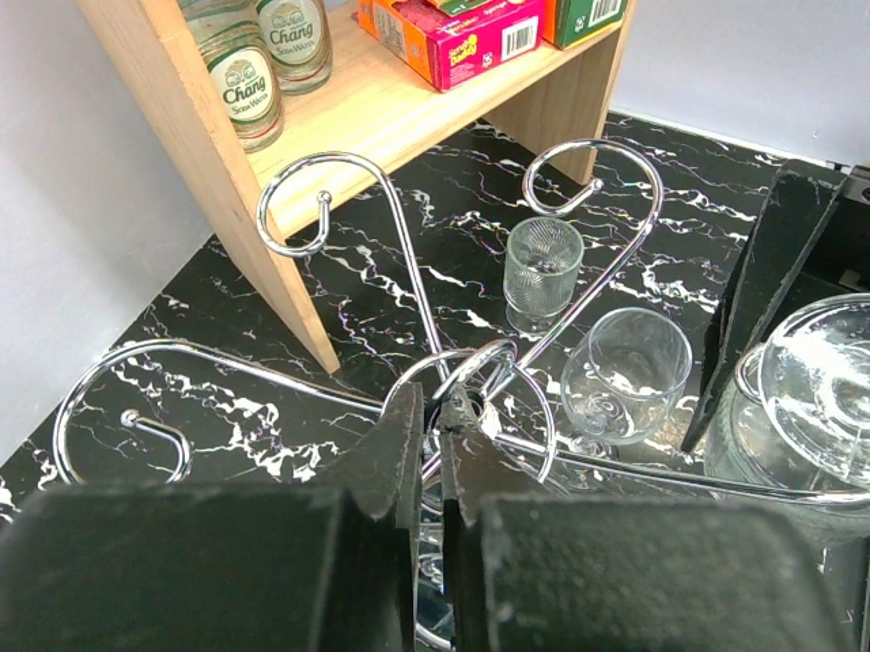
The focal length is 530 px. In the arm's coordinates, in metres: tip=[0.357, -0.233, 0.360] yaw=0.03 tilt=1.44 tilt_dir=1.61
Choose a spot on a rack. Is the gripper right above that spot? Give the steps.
Rack: at (375, 112)
Going straight down, the gripper lands at: (460, 580)
Error right in the image ≈ -0.058 m
Error up in the image ≈ 0.312 m
Image right, in the arm's axes = (cos(yaw), sin(yaw)) = (cos(0.03), sin(0.03)) = (1.000, 0.030)
Image up, in the arm's axes = (-sin(yaw), cos(yaw)) = (-0.030, 1.000)
Move = error right × image right + error up × image up = -0.058 × (1.000, 0.030) + 0.312 × (-0.030, 1.000) = (-0.067, 0.310) m
Target = tip + move = (0.357, -0.233) + (-0.067, 0.310) = (0.290, 0.077) m
Distance to move = √((-0.067)² + 0.310²) = 0.317 m
Lined up (within 0.02 m)? 0.317 ≥ 0.02, so no
